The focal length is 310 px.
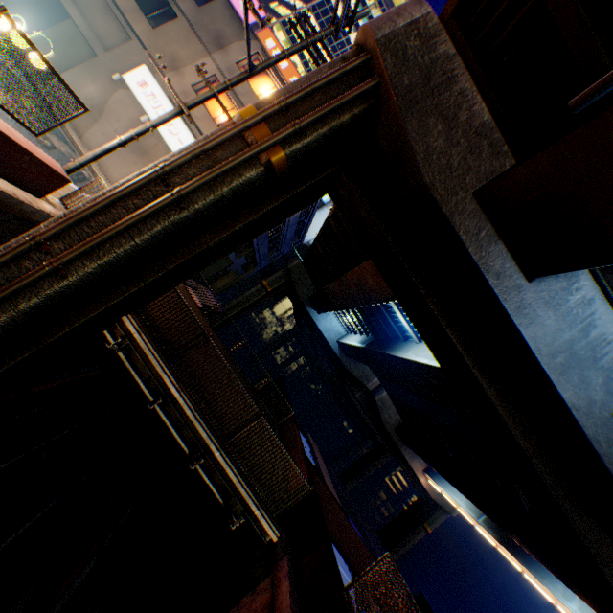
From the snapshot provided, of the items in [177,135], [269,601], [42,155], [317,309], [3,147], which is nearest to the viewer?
[3,147]

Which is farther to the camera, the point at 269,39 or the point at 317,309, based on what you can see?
the point at 317,309

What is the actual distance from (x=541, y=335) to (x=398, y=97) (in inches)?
222

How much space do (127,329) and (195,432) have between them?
3.27m

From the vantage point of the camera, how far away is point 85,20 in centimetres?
1747

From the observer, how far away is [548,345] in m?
6.27

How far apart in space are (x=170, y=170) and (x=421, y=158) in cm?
492

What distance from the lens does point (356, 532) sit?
13.0m

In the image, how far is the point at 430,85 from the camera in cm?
625

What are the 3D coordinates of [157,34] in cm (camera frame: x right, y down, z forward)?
(-858, -1570, 1766)

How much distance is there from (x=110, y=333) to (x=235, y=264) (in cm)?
1889

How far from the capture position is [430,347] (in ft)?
29.0

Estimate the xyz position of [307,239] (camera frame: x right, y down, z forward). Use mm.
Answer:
(219, -10140, 46688)

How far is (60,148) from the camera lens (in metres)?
12.7

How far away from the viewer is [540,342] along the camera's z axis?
6.25 meters

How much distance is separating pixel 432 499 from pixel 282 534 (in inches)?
1325

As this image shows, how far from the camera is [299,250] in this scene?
152 feet

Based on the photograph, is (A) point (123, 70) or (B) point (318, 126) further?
(A) point (123, 70)

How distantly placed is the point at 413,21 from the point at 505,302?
6.03 metres

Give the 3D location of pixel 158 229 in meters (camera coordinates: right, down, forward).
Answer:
(-2.93, -1.53, 6.06)

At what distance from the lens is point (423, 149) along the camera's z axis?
6152 mm

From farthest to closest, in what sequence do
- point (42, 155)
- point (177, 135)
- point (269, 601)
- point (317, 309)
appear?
point (317, 309)
point (177, 135)
point (269, 601)
point (42, 155)

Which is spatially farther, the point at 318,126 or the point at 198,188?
the point at 318,126
